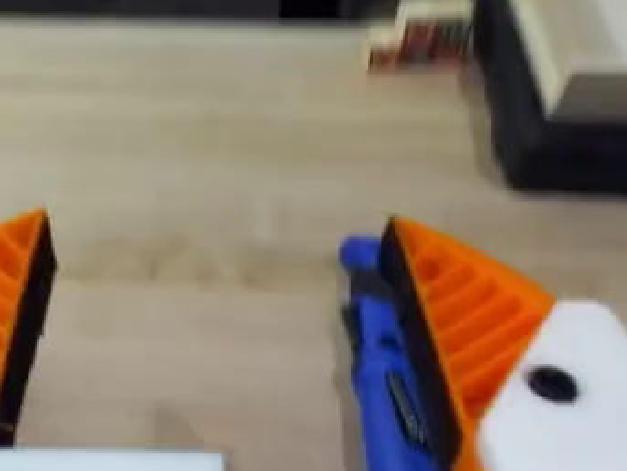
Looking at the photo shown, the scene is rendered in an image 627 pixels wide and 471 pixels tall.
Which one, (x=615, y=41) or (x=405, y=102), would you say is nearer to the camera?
(x=615, y=41)

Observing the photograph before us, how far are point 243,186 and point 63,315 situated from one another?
174 mm

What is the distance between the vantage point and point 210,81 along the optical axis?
61.5 centimetres

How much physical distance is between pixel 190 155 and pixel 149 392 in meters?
0.21

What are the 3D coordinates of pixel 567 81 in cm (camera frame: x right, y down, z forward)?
(17.6, -10.9, 50.2)

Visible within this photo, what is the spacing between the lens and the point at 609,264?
0.53 metres

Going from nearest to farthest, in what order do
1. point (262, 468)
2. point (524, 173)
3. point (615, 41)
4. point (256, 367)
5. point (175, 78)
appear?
point (262, 468)
point (256, 367)
point (615, 41)
point (524, 173)
point (175, 78)

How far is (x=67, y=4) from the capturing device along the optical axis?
213.5 centimetres

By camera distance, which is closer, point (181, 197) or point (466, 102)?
point (181, 197)

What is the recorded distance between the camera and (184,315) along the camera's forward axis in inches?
18.42

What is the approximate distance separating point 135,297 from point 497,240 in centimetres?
27.2

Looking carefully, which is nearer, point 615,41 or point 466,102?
point 615,41

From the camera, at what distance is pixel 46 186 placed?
52.4 cm

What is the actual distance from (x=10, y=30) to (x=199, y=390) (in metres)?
0.44

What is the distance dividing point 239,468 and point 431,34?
0.41 m

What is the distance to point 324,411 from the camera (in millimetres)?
439

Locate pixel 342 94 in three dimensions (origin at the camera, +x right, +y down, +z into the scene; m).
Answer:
(0.026, -0.128, 0.617)

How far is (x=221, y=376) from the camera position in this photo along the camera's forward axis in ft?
1.46

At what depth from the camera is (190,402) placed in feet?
1.42

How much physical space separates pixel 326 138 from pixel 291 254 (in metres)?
0.13

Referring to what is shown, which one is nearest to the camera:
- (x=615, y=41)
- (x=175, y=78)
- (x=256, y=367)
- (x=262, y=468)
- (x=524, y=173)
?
(x=262, y=468)

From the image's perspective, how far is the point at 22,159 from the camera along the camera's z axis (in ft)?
1.77

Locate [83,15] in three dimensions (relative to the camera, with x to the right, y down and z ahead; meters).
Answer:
(-0.756, -0.727, 2.107)
